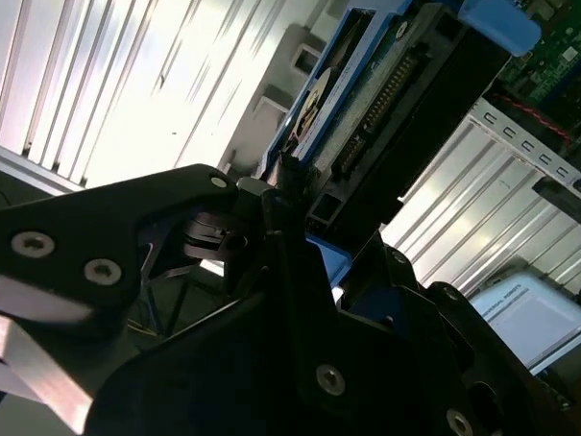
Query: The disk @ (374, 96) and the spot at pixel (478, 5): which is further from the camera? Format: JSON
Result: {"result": "disk @ (374, 96)"}
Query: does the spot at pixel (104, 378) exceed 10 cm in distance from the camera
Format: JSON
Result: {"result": false}
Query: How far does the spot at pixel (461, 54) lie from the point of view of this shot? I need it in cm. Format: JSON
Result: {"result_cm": 10}
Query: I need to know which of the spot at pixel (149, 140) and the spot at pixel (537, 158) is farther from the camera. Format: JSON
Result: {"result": "spot at pixel (149, 140)"}
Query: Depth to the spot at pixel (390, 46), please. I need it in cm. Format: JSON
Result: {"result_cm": 12}
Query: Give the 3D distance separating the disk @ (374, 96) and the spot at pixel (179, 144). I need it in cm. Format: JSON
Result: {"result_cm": 43}
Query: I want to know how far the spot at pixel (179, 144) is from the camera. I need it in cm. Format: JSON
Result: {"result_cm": 50}
